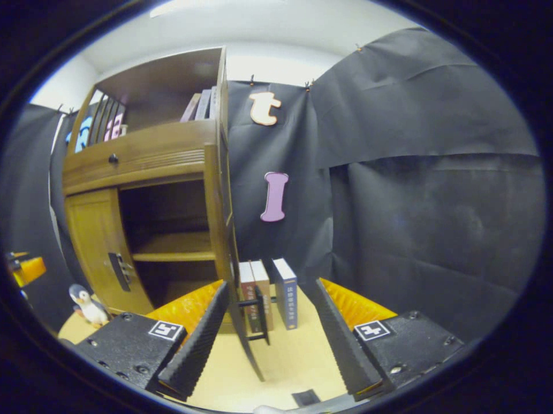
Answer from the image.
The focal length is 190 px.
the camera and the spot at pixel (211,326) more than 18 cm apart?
no
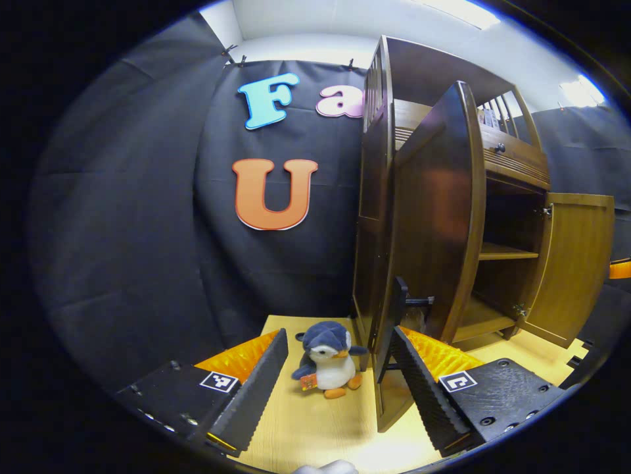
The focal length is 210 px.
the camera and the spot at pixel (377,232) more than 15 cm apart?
yes
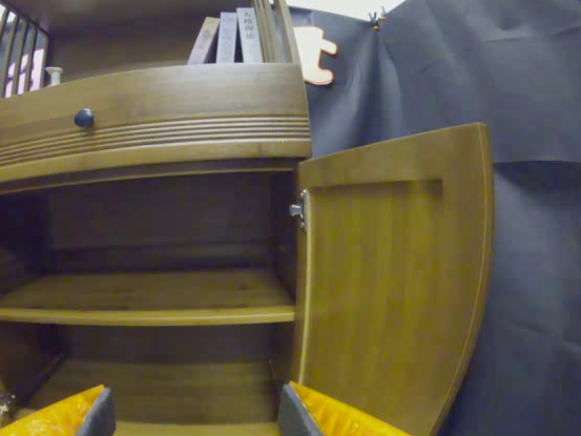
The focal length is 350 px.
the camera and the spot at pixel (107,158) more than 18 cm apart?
yes
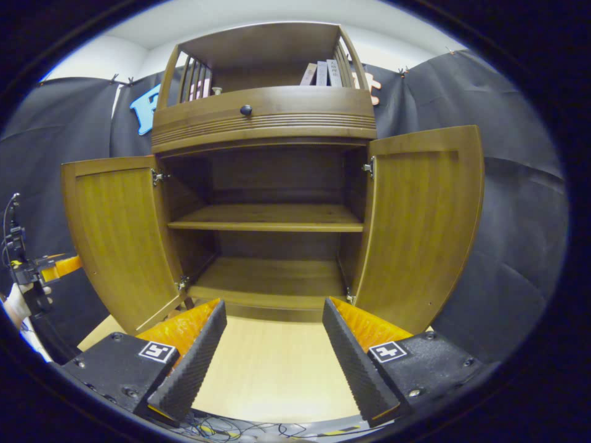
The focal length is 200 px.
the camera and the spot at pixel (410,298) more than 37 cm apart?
no
